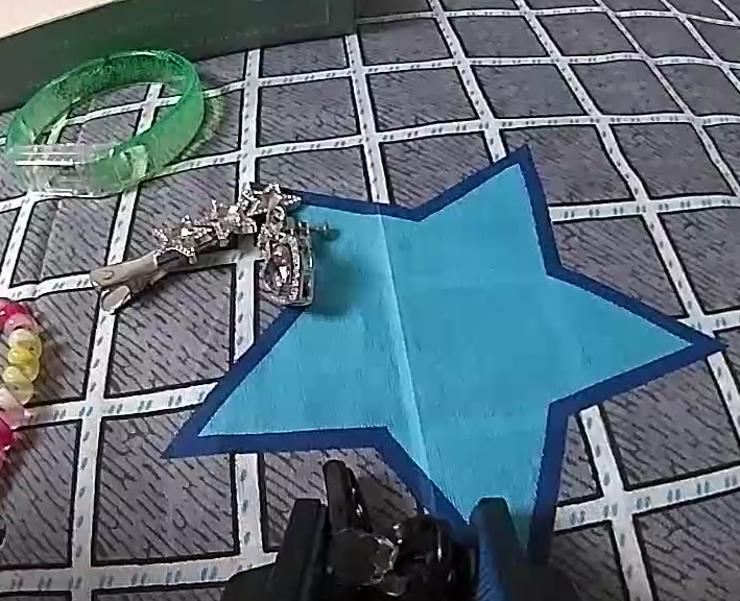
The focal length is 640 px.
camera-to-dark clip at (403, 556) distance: 11.4 centimetres
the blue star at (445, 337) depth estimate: 15.5 centimetres
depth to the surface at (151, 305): 16.6 centimetres
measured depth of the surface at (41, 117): 21.8 centimetres
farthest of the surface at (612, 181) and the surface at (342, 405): the surface at (612, 181)
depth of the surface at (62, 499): 13.1 centimetres
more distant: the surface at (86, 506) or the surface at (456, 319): the surface at (456, 319)
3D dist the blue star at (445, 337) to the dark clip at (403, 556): 5.8 centimetres
